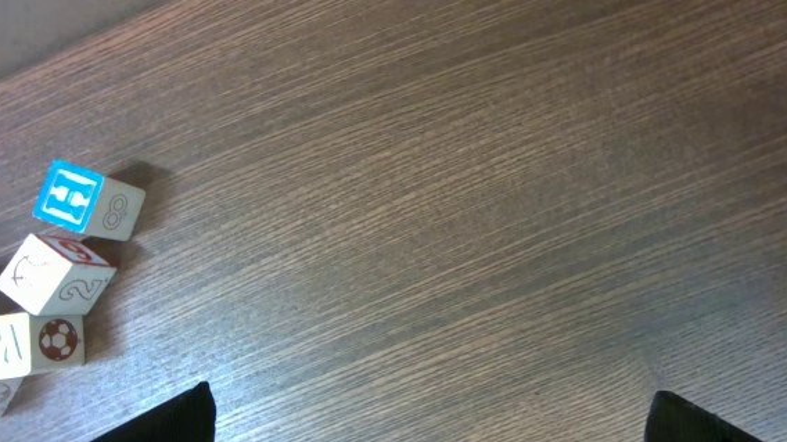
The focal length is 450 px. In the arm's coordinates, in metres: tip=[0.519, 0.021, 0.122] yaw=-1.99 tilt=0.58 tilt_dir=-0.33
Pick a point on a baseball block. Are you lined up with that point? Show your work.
Baseball block: at (36, 341)
Spot straight below the gripper: (446, 356)
Error right in the image ≈ -0.195 m
Error up in the image ≈ 0.005 m
Image right, in the arm's axes = (cos(yaw), sin(yaw)) = (cos(-1.99), sin(-1.99)) = (-0.407, -0.913)
Image up, in the arm's axes = (-sin(yaw), cos(yaw)) = (0.913, -0.407)
Move = error right · image right + error up · image up = -0.195 · (-0.407, -0.913) + 0.005 · (0.913, -0.407) = (0.084, 0.176) m
Goal = tip + move = (0.519, 0.021) + (0.084, 0.176) = (0.603, 0.197) m
Distance to move = √(0.084² + 0.176²) = 0.195 m
Lined up (within 0.02 m)? 0.195 ≥ 0.02, so no
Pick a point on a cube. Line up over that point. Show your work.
Cube: at (89, 202)
Spot straight below the gripper: (446, 356)
Error right in the image ≈ -0.173 m
Error up in the image ≈ 0.072 m
Image right, in the arm's axes = (cos(yaw), sin(yaw)) = (cos(-1.99), sin(-1.99)) = (-0.407, -0.913)
Image up, in the arm's axes = (-sin(yaw), cos(yaw)) = (0.913, -0.407)
Move = error right · image right + error up · image up = -0.173 · (-0.407, -0.913) + 0.072 · (0.913, -0.407) = (0.136, 0.129) m
Goal = tip + move = (0.519, 0.021) + (0.136, 0.129) = (0.655, 0.150) m
Distance to move = √(0.136² + 0.129²) = 0.187 m
Lined up before moving (within 0.02 m)? 0.187 ≥ 0.02, so no
